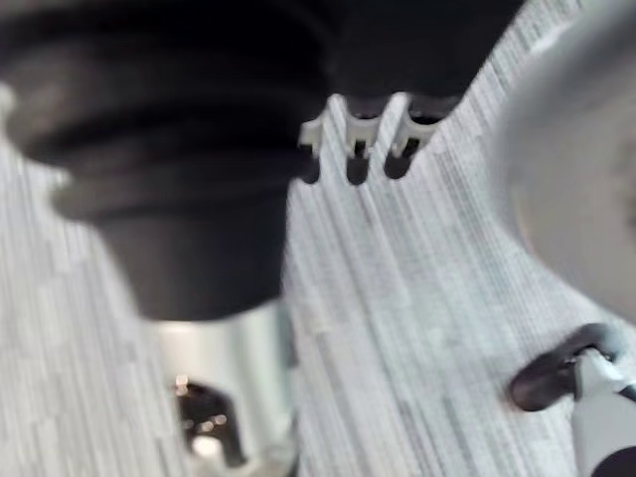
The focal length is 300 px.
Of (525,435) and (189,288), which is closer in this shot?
(189,288)

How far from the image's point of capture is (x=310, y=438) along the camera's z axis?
2.042 feet

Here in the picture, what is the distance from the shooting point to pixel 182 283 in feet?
0.254

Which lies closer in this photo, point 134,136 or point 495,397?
point 134,136

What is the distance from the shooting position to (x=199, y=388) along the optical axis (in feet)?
0.448

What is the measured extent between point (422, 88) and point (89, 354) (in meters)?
1.237

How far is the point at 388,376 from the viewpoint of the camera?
0.567 metres

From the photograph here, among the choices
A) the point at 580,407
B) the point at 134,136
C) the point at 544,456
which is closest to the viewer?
the point at 134,136

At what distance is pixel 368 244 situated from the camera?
1.947 ft

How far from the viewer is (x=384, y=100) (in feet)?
0.281

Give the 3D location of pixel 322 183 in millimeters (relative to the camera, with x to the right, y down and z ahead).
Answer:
(27, -145, 644)

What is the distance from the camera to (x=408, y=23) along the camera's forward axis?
0.061 meters

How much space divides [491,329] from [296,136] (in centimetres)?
56.5

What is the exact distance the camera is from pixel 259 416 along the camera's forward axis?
0.149 meters

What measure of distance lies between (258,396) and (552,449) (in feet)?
1.881

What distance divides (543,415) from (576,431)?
6.62 inches

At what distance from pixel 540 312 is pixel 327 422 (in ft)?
1.442

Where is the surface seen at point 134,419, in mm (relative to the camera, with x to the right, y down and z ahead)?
(-508, 491, 860)

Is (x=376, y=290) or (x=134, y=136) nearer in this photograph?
(x=134, y=136)

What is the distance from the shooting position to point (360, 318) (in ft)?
1.945

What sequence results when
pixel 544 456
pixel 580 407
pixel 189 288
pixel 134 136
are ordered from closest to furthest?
pixel 134 136 → pixel 189 288 → pixel 580 407 → pixel 544 456

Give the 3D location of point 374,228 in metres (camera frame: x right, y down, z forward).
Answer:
(0.127, -0.044, 0.590)

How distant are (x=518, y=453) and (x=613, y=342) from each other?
0.755 feet
